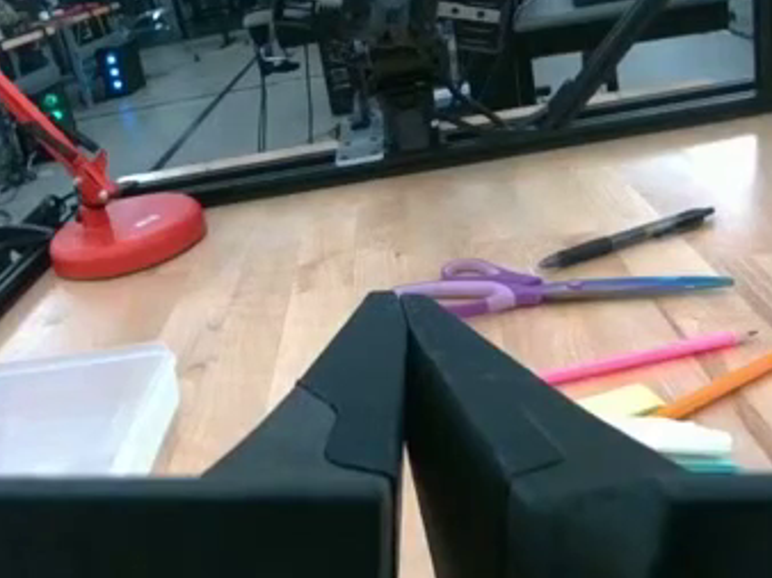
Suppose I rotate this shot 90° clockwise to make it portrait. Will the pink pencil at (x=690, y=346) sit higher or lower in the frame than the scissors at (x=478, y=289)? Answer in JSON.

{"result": "lower"}

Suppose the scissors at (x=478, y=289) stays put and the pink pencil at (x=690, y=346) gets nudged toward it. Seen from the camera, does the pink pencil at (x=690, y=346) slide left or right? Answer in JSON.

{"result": "left"}

